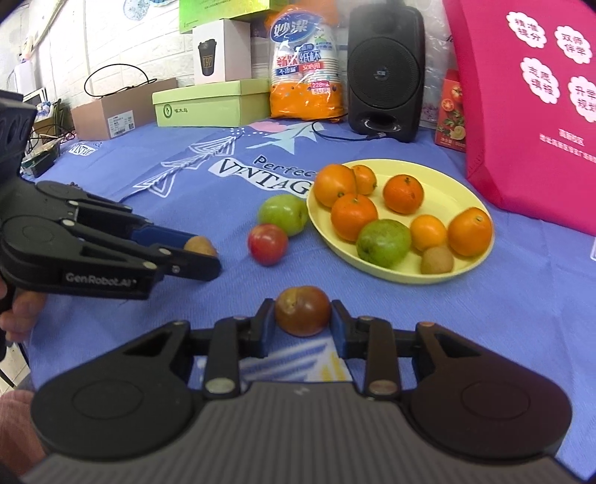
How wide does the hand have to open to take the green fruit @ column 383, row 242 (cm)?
4.0 centimetres

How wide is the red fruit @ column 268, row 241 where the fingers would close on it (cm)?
3.0 centimetres

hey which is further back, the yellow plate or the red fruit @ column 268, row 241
The yellow plate

